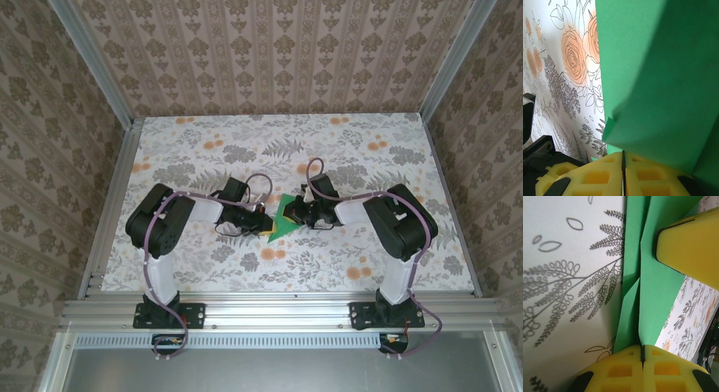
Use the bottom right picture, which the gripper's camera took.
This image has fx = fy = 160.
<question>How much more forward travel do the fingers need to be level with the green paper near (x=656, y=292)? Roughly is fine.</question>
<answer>2 cm.</answer>
